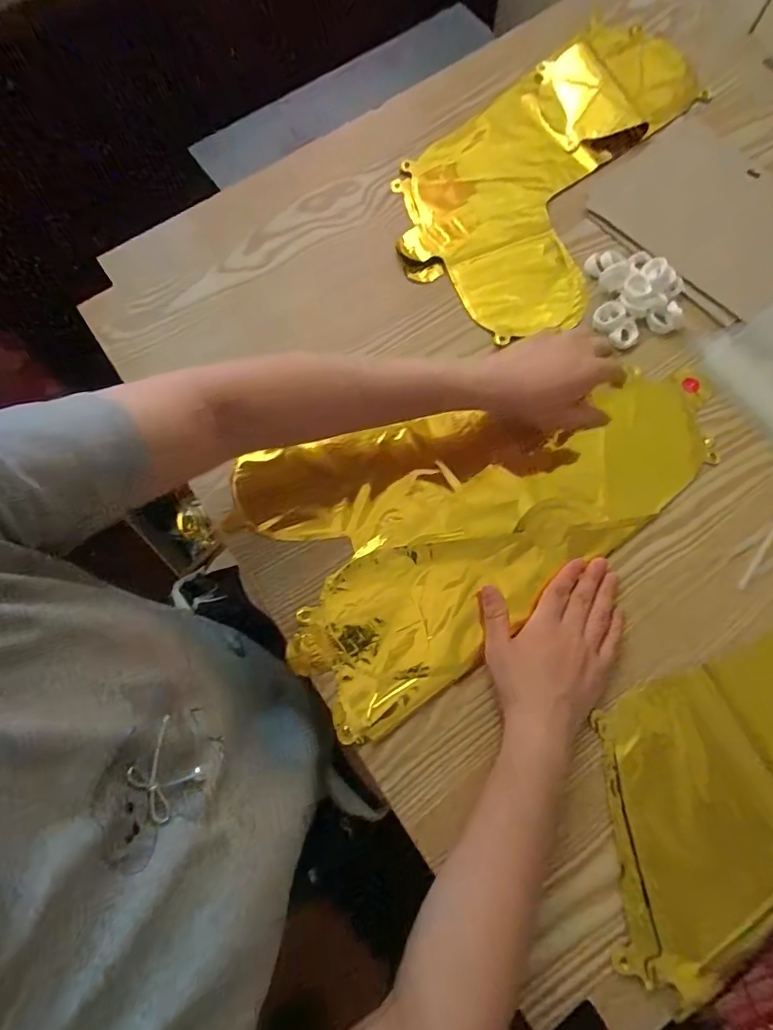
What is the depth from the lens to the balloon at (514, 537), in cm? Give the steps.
Edges: (229, 519), (696, 419)
Real size parallel to the image plane ≈ 42.5 cm
Size in pixels = √((696 - 229)² + (519 - 419)²) = 478 px
Focal length ≈ 490 px
Distance from the camera = focal length × real size / size in pixels = 490 × 42.5 / 478 = 43.6 cm
